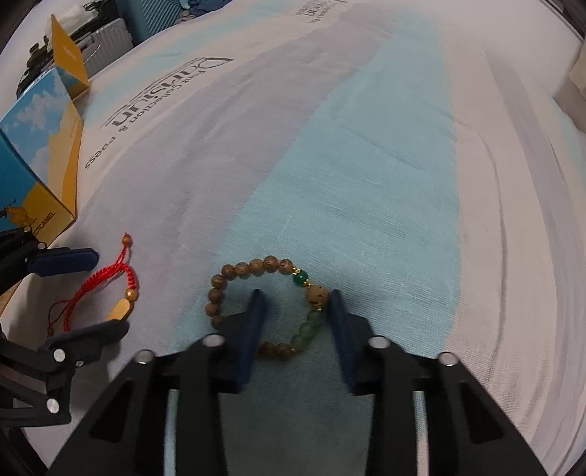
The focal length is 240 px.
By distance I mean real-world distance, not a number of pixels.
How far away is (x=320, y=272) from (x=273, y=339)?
44mm

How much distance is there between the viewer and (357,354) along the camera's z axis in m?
0.070

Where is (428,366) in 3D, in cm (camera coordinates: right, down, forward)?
(4.6, 4.4, 6.2)

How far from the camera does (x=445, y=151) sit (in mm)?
182

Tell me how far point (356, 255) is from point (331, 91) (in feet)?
0.620

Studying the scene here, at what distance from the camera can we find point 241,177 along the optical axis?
156mm

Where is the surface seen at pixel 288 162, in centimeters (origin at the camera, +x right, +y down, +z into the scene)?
(-0.3, -5.4, 16.3)

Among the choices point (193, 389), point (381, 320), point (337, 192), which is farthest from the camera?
point (337, 192)

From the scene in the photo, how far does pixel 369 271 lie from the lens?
126 mm

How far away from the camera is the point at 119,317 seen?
10.5 centimetres

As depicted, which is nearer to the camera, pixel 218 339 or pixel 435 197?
pixel 218 339

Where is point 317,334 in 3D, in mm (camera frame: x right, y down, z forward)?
(12, 48, 109)

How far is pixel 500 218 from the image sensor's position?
148 millimetres

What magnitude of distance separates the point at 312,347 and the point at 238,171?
0.403ft

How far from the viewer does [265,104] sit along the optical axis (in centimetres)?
20.1

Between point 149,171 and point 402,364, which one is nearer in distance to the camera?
point 402,364

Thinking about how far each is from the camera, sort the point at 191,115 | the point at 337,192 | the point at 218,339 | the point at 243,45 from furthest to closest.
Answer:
the point at 243,45 > the point at 191,115 > the point at 337,192 > the point at 218,339

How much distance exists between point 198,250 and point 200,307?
0.109 feet

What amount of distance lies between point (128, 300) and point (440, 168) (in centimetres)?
25.4

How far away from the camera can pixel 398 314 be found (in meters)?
0.114

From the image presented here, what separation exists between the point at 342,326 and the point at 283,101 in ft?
0.679

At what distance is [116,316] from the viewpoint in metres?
0.105

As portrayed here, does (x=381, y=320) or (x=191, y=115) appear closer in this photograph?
(x=381, y=320)
